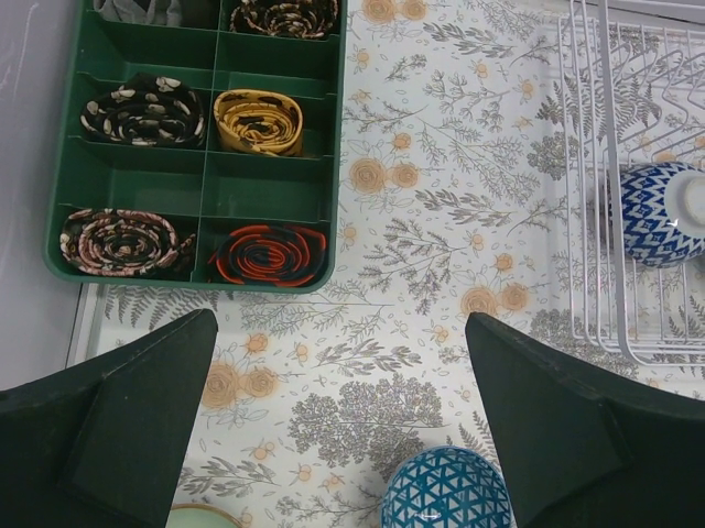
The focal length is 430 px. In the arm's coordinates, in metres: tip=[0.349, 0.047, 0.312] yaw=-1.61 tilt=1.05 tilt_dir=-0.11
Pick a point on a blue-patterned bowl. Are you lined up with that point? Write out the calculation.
Blue-patterned bowl: at (662, 193)
Where the gripper would land if it went straight down: (307, 335)
Offset right in the image ≈ 0.341 m
Offset up in the image ≈ 0.137 m
Image right, in the arm's axes = (cos(yaw), sin(yaw)) = (cos(-1.61), sin(-1.61)) = (-0.039, -0.999)
Image up, in the arm's axes = (-sin(yaw), cos(yaw)) = (0.999, -0.039)
Move = offset right × image right + offset up × image up = 0.341 × (-0.039, -0.999) + 0.137 × (0.999, -0.039) = (0.124, -0.346) m
New position = tip + move = (0.349, 0.047) + (0.124, -0.346) = (0.473, -0.299) m
Length of the move = √(0.124² + (-0.346)²) = 0.368 m
Lined up (within 0.02 m)? 0.368 ≥ 0.02, so no
